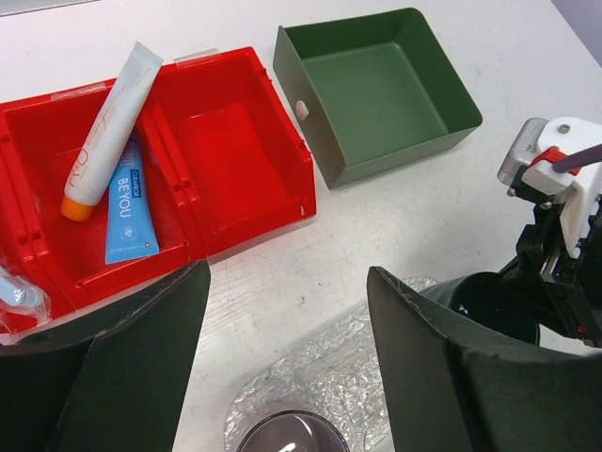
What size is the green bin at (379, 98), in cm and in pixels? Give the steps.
Real span ≈ 19.0 cm
Edges: (344, 20), (409, 162)
Span in pixels = √((409 − 344)² + (162 − 20)²) = 156 px
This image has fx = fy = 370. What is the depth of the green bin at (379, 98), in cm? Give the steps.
Distance = focal length × real span / span in pixels = 370 × 19.0 / 156 = 45.1 cm
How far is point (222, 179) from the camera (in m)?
0.41
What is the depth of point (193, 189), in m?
0.32
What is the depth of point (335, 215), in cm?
42.3
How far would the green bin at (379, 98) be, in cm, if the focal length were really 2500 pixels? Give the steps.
Distance = focal length × real span / span in pixels = 2500 × 19.0 / 156 = 304.5 cm
